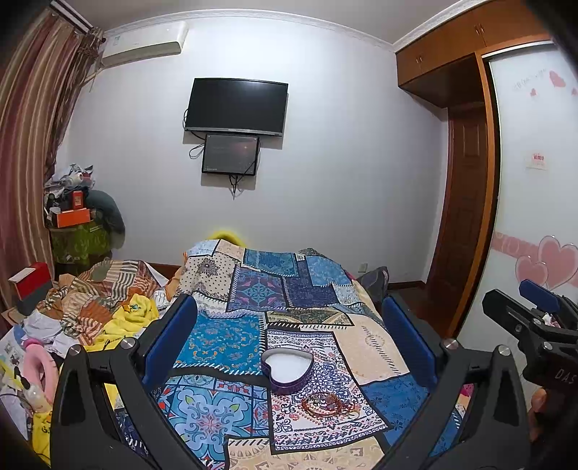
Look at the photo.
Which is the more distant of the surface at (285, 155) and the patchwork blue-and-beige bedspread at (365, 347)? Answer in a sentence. Comparing the surface at (285, 155) with the patchwork blue-and-beige bedspread at (365, 347), the object at greater depth is the surface at (285, 155).
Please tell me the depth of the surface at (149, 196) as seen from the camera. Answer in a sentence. Judging by eye, the surface at (149, 196) is 1.48 m from the camera.
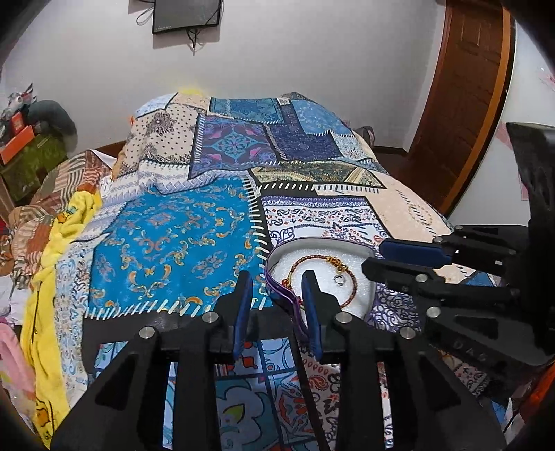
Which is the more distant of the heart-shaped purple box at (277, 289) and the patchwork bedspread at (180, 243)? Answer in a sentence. Comparing the heart-shaped purple box at (277, 289) with the patchwork bedspread at (180, 243), the object at greater depth is the patchwork bedspread.
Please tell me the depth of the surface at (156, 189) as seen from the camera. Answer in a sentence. Judging by eye, the surface at (156, 189) is 0.33 m from the camera.
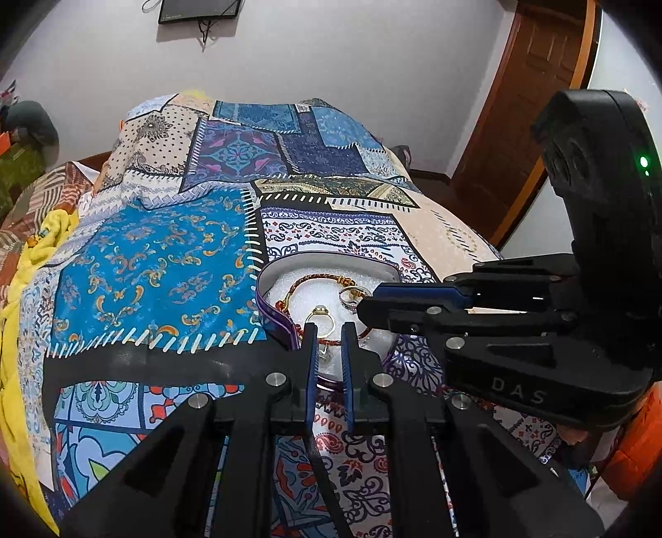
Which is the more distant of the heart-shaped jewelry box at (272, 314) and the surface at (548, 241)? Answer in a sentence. Comparing the heart-shaped jewelry box at (272, 314) with the surface at (548, 241), the object at greater depth is the surface at (548, 241).
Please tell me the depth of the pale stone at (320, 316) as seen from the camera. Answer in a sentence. Judging by eye, the pale stone at (320, 316) is 0.16 m from the camera.
